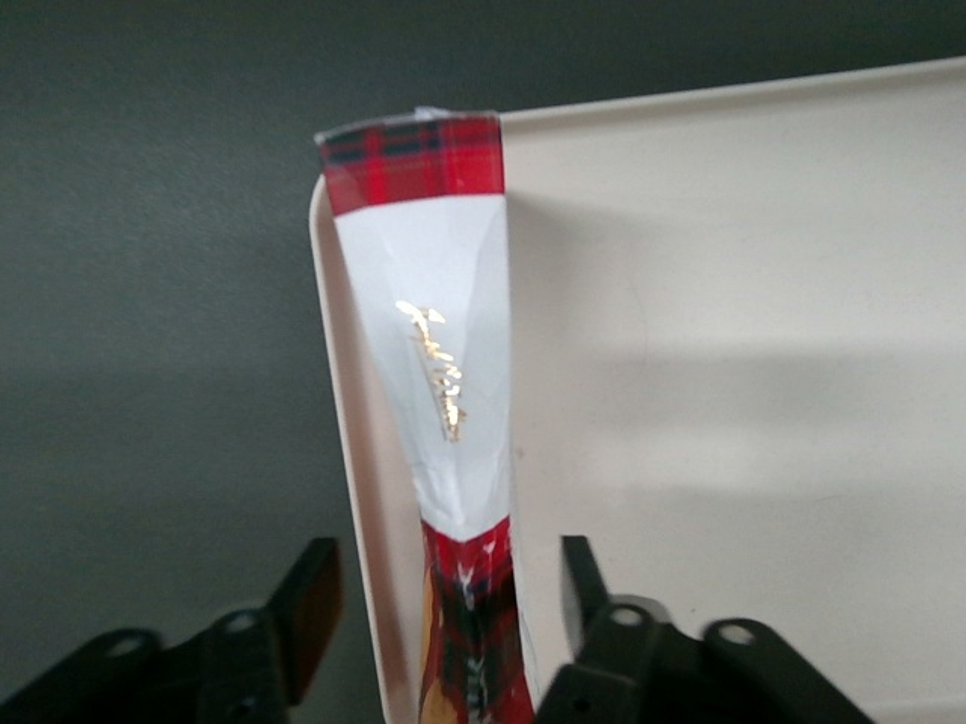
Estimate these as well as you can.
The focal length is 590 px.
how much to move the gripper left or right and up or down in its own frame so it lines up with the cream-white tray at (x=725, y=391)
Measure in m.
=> Right 0.108 m; up 0.031 m
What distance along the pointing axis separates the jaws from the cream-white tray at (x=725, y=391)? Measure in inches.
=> 3.0 in
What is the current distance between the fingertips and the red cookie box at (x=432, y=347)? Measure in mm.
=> 73 mm
